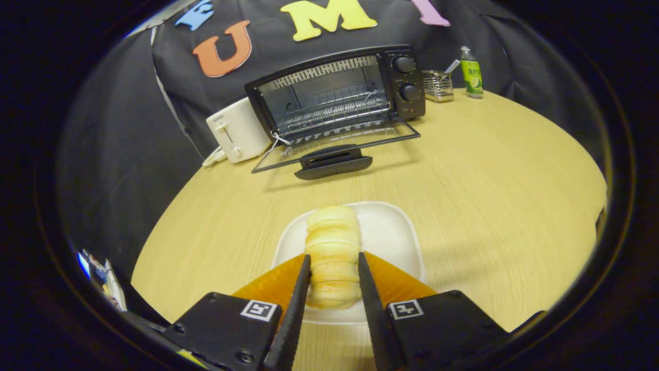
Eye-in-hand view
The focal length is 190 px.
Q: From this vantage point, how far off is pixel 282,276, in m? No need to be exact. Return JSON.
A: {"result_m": 0.11}
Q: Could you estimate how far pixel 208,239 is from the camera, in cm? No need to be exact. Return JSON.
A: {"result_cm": 23}
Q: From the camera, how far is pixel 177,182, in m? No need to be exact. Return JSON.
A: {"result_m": 0.70}
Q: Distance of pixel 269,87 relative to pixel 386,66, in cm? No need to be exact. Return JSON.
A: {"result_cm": 24}
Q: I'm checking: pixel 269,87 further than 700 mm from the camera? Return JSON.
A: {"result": false}
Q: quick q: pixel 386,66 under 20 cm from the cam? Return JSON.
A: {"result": false}
